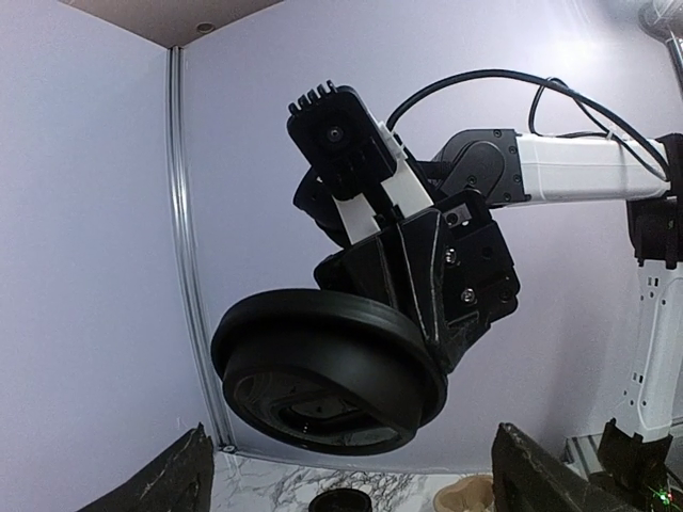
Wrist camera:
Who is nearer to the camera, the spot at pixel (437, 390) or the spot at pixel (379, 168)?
spot at pixel (437, 390)

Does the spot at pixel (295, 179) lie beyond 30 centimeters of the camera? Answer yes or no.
yes

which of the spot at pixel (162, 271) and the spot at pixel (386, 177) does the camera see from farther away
spot at pixel (162, 271)

